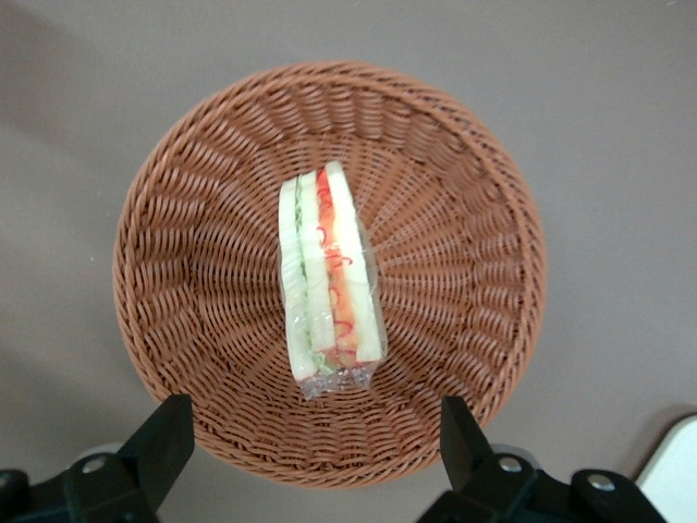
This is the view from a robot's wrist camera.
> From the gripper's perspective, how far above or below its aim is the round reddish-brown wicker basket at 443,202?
Up by 2.9 in.
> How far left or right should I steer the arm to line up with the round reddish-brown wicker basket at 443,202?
Right by 3.2 in.
